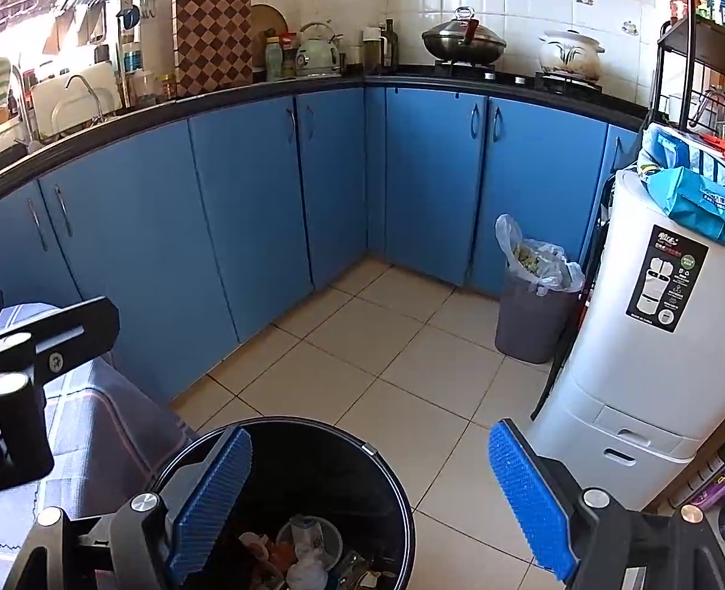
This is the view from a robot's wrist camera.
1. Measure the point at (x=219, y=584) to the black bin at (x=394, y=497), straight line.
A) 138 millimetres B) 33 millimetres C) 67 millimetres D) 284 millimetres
D)
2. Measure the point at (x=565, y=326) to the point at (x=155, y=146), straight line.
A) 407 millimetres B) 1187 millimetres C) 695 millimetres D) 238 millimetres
B)
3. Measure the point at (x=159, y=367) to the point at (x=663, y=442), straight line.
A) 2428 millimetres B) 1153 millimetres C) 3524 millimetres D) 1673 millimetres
B)
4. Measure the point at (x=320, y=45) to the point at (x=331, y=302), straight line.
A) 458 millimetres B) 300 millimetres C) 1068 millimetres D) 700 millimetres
C)
